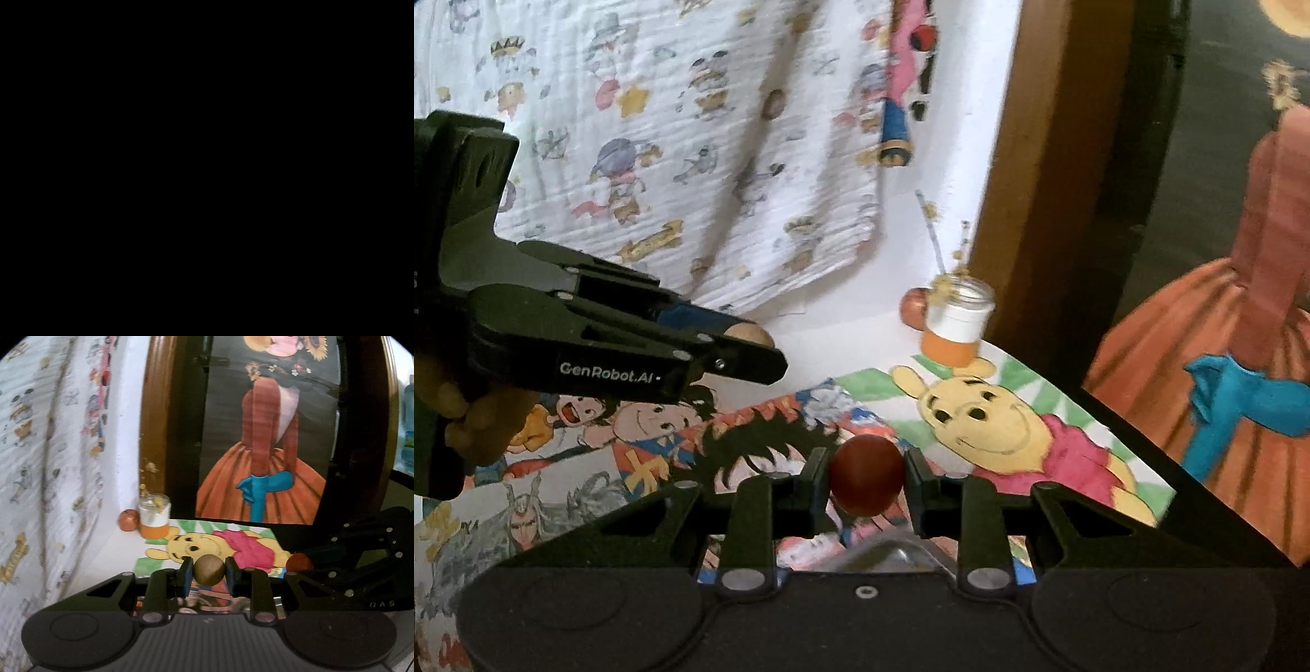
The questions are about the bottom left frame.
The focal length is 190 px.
What depth would a depth sensor at the camera report for the red fruit @ (299,563)? Use mm. Answer in a sentence.

Its depth is about 177 mm.

What's the as-the-crow-flies distance from the red fruit @ (299,563) to the surface at (165,498)? Use mm. Answer in a sentence.

That's roughly 398 mm.

Would you say the surface at (225,408) sits under 1000 mm away from the camera? Write 1 for yes and 0 for no.

1

How much larger is the depth of the orange dress @ (262,470) than that of the small round brown fruit @ (208,570)? Use mm. Tell me briefly.

612 mm farther.

The small round brown fruit @ (208,570) is how far from the reddish apple-like fruit @ (127,519)? Use mm. Tell me briefly.

422 mm or so.

How far away does the reddish apple-like fruit @ (127,519) sit from the point where this was shot? Use mm. Tell me briefly.

Depth: 497 mm.

